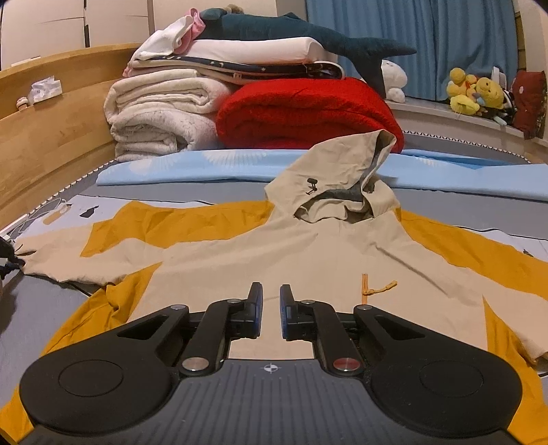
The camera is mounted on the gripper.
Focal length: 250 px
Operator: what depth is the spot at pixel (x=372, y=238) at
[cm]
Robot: 37.9 cm
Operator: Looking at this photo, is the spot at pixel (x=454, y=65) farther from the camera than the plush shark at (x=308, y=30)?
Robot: yes
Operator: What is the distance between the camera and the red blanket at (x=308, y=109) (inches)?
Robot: 25.2 in
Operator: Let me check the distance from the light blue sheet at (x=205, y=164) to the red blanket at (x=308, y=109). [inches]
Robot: 13.1 in
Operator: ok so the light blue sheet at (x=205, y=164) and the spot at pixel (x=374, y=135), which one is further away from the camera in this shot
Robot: the light blue sheet at (x=205, y=164)
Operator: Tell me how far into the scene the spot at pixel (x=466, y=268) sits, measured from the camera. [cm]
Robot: 30.6 cm
